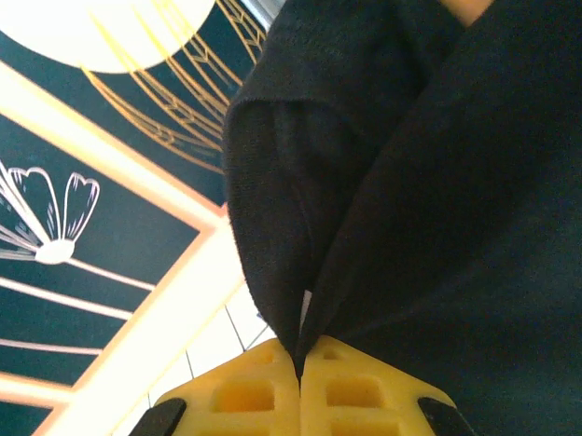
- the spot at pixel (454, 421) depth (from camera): 0.055 meters
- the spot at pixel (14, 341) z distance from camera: 0.469 meters
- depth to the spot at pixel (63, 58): 0.364 meters
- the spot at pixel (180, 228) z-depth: 0.498 meters
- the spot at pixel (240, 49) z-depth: 0.430 meters
